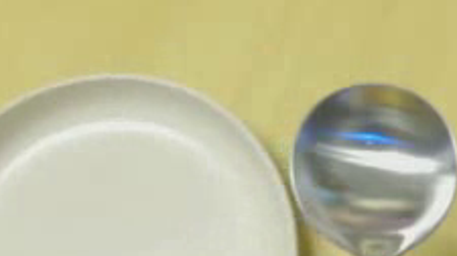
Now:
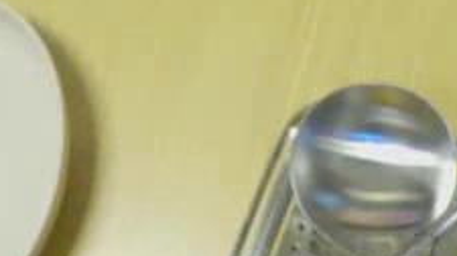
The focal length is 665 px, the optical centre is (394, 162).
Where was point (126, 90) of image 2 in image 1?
hidden
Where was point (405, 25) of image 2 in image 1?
out of view
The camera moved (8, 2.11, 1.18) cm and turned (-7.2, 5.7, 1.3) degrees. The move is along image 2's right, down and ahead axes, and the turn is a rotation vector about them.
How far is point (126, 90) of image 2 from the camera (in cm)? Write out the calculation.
Same point in image 1: hidden, so can't triangulate
Depth: about 33.2 cm
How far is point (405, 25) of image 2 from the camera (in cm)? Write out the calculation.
Same point in image 1: out of view, so can't triangulate
Depth: about 36.1 cm
